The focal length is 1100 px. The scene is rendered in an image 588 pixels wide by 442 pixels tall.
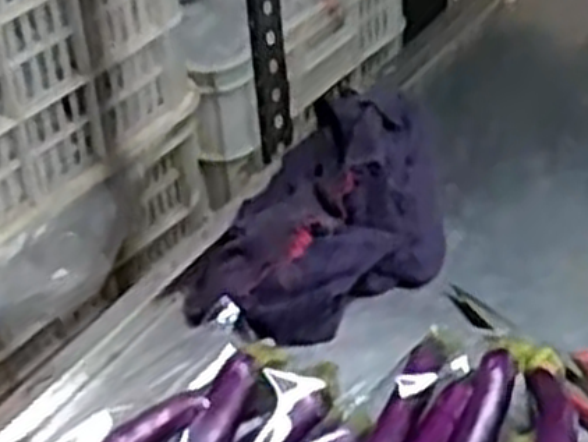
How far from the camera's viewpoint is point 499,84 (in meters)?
1.030

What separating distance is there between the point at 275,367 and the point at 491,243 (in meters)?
0.244

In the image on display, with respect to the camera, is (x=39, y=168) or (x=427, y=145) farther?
(x=39, y=168)

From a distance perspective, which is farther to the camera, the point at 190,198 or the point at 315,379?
the point at 190,198

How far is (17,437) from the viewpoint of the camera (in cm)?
70.9

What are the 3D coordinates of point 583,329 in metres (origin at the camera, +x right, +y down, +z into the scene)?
(0.200, 0.075, 0.755)

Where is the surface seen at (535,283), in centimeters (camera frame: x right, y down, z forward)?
(17.7, 4.6, 80.0)

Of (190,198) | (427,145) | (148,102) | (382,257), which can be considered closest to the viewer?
(382,257)

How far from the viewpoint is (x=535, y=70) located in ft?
3.410

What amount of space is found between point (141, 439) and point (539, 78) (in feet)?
1.796

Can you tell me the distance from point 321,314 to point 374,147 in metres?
0.151

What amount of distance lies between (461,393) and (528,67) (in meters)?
0.482

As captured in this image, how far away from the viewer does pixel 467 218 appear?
86.1cm

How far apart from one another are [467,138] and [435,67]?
0.127 metres

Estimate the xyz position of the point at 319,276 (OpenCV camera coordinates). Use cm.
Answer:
(1.8, 3.9, 78.1)

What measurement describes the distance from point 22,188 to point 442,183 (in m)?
0.400

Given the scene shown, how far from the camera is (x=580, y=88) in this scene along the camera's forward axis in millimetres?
1004

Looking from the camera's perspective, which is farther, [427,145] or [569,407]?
[427,145]

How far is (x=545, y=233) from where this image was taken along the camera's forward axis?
844 mm

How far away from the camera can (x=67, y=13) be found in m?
1.004

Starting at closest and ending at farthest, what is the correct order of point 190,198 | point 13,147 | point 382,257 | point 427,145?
point 382,257 < point 427,145 < point 13,147 < point 190,198

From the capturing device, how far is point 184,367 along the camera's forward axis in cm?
73.1

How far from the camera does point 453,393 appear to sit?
0.654m
